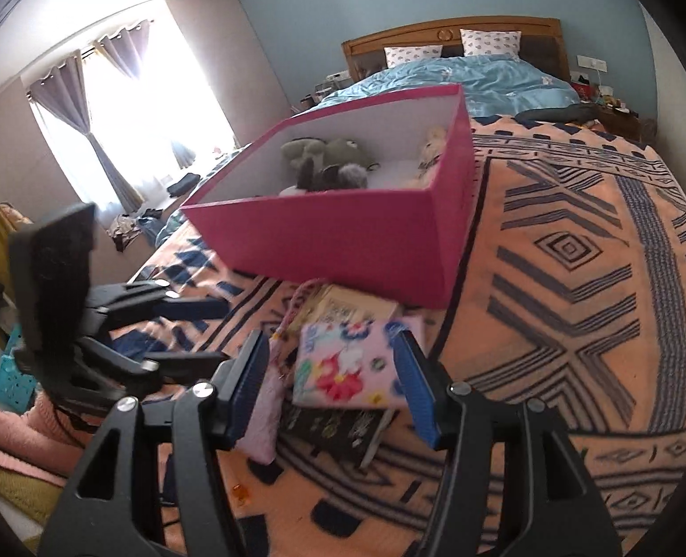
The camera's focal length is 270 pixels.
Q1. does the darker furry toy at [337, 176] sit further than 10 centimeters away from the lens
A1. yes

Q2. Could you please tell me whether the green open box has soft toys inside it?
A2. There do appear to be soft toys inside, but the open box is pink on the outside rather than green.

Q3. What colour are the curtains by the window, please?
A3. Grey

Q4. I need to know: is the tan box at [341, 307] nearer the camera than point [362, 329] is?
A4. no

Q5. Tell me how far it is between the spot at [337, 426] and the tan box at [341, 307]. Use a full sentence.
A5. Measured in 3D, the distance from the spot at [337, 426] to the tan box at [341, 307] is 8.8 centimeters.

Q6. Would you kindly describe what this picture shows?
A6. A black gripper is in front of a box of soft toys and a few small items on a patterned cloth, with a bed and a bright window in the background.

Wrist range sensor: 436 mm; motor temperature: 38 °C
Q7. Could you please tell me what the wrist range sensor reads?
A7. 436 mm

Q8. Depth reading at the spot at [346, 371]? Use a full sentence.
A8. The image puts the spot at [346, 371] at a depth of 14.6 centimeters.

